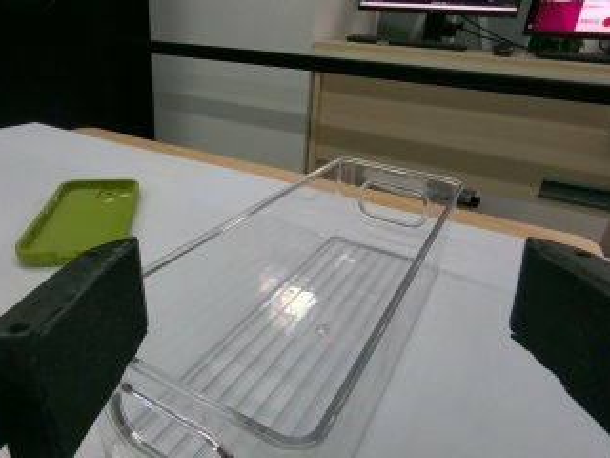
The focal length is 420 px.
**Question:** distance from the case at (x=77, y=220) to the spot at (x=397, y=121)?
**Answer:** Measured in 3D, the distance from the case at (x=77, y=220) to the spot at (x=397, y=121) is 127 cm.

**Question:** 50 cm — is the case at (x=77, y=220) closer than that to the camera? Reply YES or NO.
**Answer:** YES

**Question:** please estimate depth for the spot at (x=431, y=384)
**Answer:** Relative to the camera, the spot at (x=431, y=384) sits at a depth of 22 cm.

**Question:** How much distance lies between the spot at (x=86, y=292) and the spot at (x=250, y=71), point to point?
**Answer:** The spot at (x=250, y=71) lies at a distance from the spot at (x=86, y=292) of about 165 cm.

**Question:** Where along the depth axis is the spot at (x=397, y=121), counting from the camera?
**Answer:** The depth of the spot at (x=397, y=121) is 145 cm.

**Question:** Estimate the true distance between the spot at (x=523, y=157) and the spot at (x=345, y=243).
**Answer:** The Euclidean distance from the spot at (x=523, y=157) to the spot at (x=345, y=243) measures 119 cm.

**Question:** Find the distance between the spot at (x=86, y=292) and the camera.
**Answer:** From the viewpoint of this photo, the spot at (x=86, y=292) is 7 cm away.

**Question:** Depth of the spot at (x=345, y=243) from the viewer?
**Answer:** The distance between the lens and the spot at (x=345, y=243) is 36 cm.

